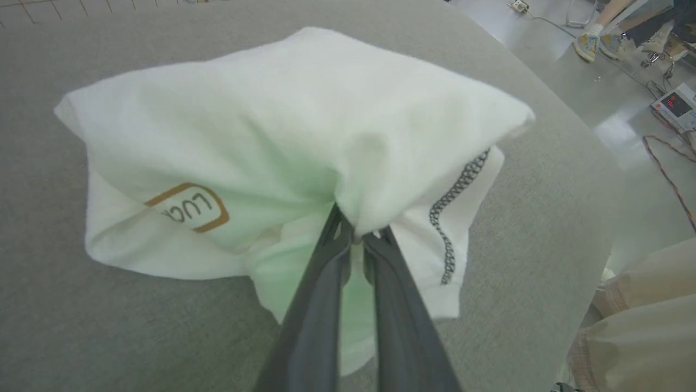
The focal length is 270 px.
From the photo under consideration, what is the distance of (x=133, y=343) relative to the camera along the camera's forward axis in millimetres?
111

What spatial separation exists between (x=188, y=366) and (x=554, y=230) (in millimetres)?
298

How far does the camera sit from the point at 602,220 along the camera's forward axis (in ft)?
0.89

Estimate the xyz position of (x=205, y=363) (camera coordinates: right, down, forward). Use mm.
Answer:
(-64, 80, 116)

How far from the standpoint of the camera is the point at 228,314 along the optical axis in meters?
0.13

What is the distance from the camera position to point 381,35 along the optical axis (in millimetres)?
324

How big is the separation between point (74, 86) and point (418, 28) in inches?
15.27

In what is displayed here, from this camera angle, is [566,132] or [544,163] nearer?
[544,163]

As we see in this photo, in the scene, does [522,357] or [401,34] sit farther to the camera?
[401,34]

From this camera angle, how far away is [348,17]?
325 mm

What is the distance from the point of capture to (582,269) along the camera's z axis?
0.23m

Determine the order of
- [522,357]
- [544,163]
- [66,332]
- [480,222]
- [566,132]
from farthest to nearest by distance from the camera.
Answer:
[566,132] → [544,163] → [480,222] → [522,357] → [66,332]

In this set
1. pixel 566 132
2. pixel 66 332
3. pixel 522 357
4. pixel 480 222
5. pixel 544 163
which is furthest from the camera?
pixel 566 132

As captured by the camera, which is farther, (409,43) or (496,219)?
(409,43)

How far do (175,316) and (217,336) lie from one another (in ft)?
0.07

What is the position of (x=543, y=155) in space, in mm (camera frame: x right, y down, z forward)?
(225, -34, 297)

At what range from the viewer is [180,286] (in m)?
0.13

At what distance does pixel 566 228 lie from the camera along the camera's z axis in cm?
25.0

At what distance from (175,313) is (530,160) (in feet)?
1.10

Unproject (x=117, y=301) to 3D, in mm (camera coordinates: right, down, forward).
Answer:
(-104, 53, 116)

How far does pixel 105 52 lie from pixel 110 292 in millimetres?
173

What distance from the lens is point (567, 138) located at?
1.087ft

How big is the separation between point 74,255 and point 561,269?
33.3 cm
